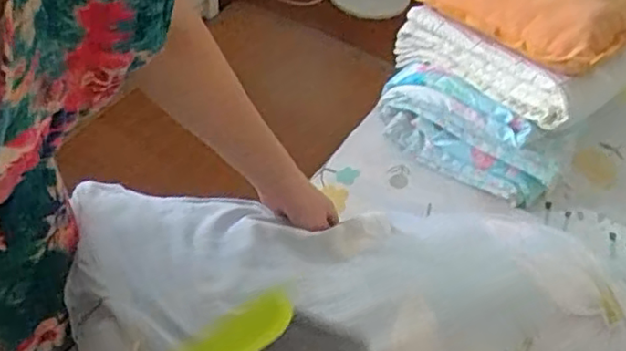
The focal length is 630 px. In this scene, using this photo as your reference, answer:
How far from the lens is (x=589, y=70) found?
0.957m

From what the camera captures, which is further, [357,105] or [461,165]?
[357,105]

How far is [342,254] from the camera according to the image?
2.300ft

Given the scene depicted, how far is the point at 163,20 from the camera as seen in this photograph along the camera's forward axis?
0.343 m

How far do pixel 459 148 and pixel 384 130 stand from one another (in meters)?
0.131

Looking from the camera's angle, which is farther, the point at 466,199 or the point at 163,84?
the point at 466,199

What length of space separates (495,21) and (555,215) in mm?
338

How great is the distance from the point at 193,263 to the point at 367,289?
0.589ft

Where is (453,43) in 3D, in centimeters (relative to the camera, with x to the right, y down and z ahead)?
(23.0, -21.7, 107.1)

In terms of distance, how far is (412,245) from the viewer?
0.714 m

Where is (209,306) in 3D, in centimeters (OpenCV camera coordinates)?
(-10.0, 12.8, 60.0)

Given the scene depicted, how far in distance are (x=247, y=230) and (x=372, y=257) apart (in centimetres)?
14.0

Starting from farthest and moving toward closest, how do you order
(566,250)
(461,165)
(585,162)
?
(585,162) → (461,165) → (566,250)

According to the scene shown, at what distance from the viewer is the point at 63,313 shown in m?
0.671

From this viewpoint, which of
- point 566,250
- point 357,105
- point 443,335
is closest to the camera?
point 443,335

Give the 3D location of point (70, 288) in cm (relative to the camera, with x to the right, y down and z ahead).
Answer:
(-26.0, 12.2, 65.2)

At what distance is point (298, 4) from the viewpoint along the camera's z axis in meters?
2.310

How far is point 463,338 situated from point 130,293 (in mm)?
319

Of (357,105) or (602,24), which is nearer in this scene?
(602,24)

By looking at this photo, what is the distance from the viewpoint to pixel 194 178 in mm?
1802

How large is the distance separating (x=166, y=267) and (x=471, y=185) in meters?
0.605

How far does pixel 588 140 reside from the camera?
4.050 ft

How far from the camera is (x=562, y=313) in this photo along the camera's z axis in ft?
2.082
